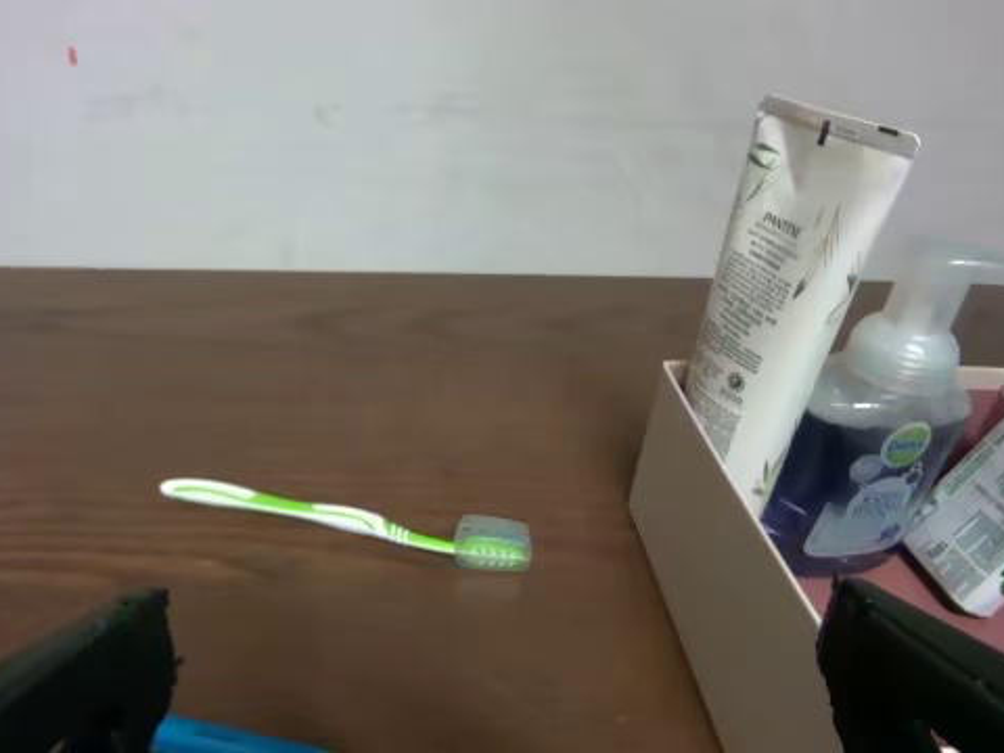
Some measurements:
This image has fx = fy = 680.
[request] If this photo were rotated 180 degrees, which side of the bottle at (890,404) would the green-and-white toothbrush at (490,546) be on: right or left?
[A] right
[B] left
[reply] A
[request] When swapping the green-and-white toothbrush at (490,546) and the bottle at (890,404), which object travels toward the right of the frame: the green-and-white toothbrush at (490,546) or the bottle at (890,404)?
[A] the bottle
[B] the green-and-white toothbrush
[reply] B
[request] If you cropped rows off the bottom of the photo one at a time, which of the white tube at (829,160) or the green-and-white toothbrush at (490,546) would disappear first?
[A] the green-and-white toothbrush
[B] the white tube
[reply] A
[request] If the photo were mistakenly rotated 180 degrees and then flipped top-to-bottom, which side of centre would the white tube at (829,160) be on, left or right?
[A] right
[B] left
[reply] B
